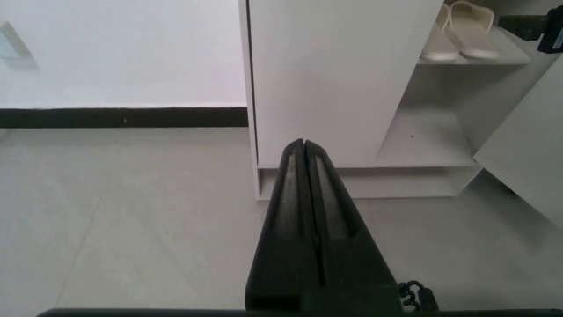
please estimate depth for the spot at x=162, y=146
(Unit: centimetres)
85.6 cm, roughly.
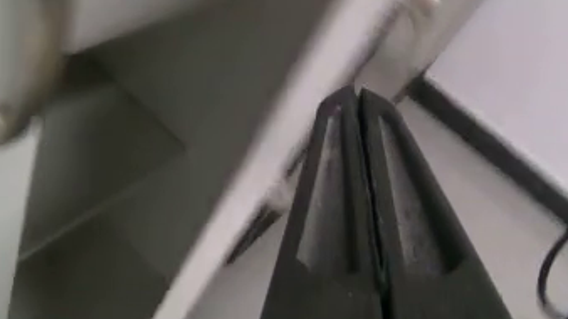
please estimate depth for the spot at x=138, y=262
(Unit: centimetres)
64.1 cm, roughly.
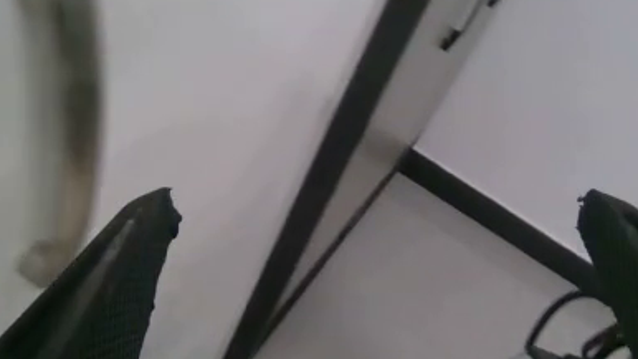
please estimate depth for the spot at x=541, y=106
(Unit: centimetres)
120.5 cm, roughly.
